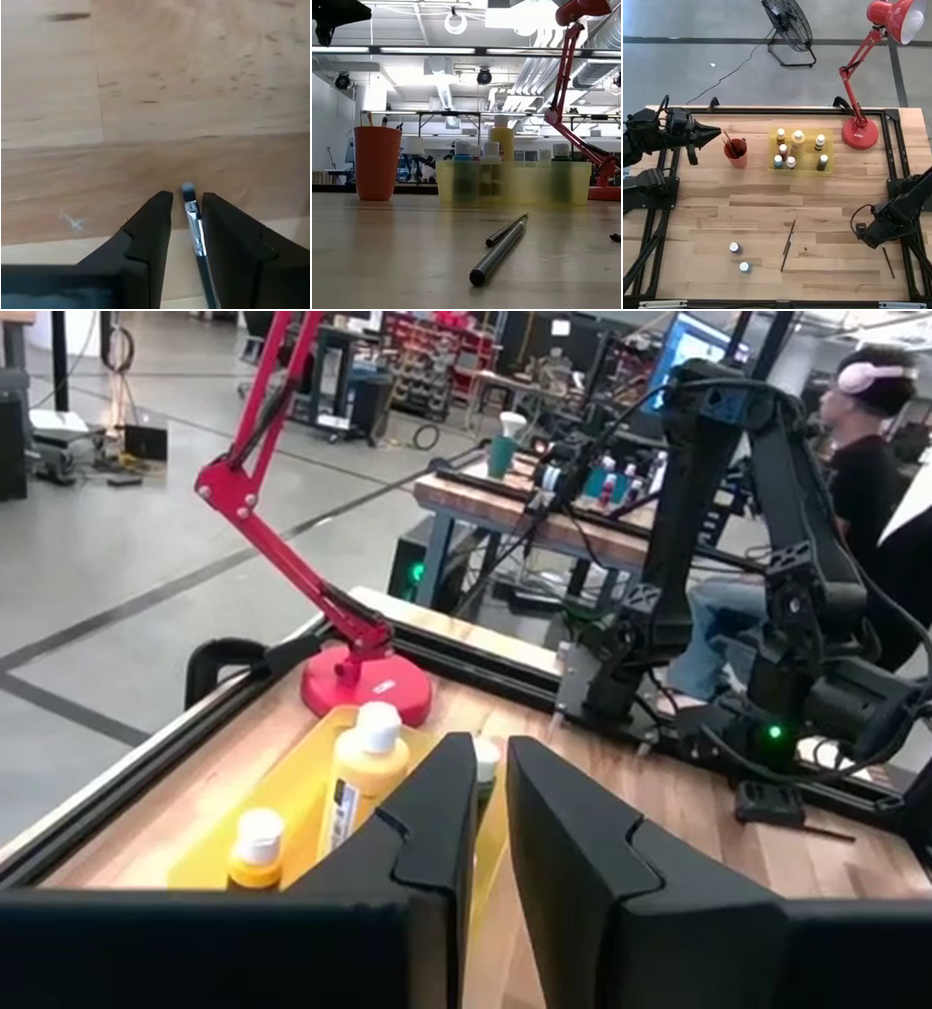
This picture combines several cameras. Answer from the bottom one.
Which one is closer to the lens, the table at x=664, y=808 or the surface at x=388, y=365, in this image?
The table at x=664, y=808

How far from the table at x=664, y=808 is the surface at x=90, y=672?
192 cm

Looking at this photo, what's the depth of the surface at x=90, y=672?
196 cm

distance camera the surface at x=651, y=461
222 cm

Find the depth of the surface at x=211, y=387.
550 cm

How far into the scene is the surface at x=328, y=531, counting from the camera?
368 cm

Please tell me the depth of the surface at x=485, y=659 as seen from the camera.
84 cm

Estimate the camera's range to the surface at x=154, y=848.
46 cm

